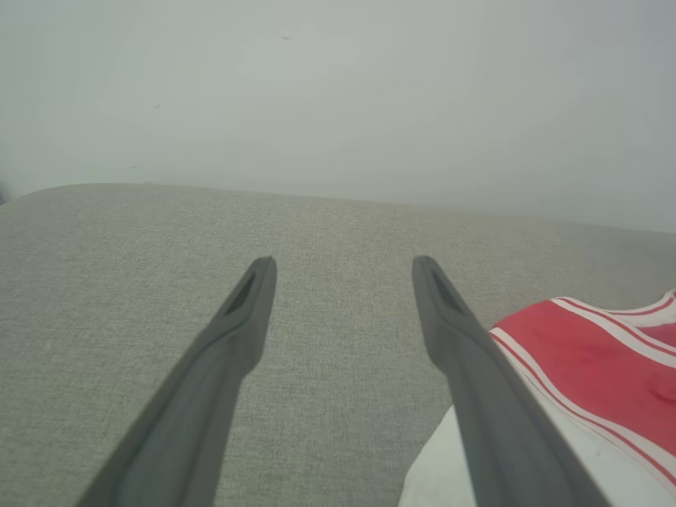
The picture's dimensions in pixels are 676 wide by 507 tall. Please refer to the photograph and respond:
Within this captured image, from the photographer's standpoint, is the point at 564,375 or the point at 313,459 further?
the point at 564,375

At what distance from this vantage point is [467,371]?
0.07m

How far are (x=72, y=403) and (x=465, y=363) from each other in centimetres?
21.5

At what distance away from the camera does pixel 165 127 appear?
569mm

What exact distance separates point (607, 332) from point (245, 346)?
273 mm

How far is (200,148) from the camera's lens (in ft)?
1.93

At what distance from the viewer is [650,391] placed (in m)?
0.21

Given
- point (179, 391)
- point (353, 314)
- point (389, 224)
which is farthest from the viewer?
point (389, 224)

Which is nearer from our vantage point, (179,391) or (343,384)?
(179,391)

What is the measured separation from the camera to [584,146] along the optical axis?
570 mm

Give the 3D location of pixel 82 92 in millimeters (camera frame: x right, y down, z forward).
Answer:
(-402, -253, 540)

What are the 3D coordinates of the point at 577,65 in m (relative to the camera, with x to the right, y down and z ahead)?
(0.374, -0.295, 0.499)

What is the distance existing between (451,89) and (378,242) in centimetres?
33.9

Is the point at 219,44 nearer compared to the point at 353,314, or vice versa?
the point at 353,314

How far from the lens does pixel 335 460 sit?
0.17m

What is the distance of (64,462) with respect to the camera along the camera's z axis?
0.17m

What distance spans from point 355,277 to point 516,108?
1.486ft

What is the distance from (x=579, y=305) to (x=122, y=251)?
377 millimetres

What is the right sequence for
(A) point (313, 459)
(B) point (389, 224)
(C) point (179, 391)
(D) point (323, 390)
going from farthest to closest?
(B) point (389, 224), (D) point (323, 390), (A) point (313, 459), (C) point (179, 391)

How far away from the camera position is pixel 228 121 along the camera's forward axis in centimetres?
56.2

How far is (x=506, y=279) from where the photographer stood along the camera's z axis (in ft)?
1.00

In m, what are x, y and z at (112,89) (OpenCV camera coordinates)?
(-0.352, -0.257, 0.536)

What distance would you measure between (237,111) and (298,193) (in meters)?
0.17
